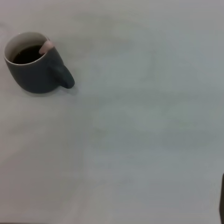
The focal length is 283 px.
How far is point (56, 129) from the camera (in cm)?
52.9
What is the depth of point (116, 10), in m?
0.688
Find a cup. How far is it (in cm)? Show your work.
Pixel: (35, 75)
Opposite edges: (14, 79), (58, 53)
Span in the image = sqrt((58 - 14)**2 + (79 - 53)**2) = 51 px
Actual span ~ 9.5 cm
Depth = focal length * actual span / span in the image = 283 * 9.5 / 51 = 52.7 cm
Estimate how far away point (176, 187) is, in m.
0.481
